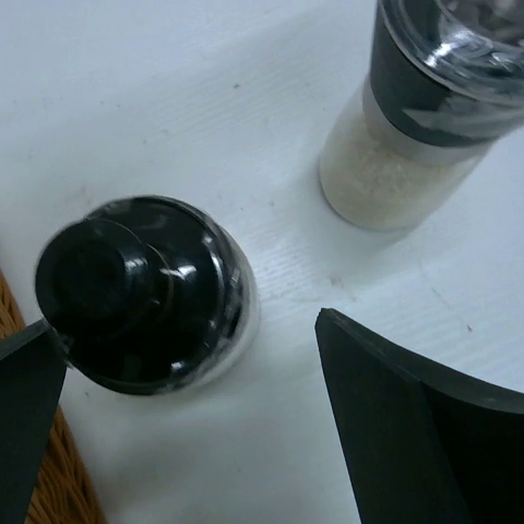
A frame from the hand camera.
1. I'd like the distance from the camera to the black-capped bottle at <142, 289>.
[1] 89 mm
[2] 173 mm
1
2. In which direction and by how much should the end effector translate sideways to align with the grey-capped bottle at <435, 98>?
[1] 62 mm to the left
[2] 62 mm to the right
2
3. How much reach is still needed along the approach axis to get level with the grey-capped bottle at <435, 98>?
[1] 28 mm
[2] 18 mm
2
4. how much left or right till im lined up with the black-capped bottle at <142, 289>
9 mm to the left.
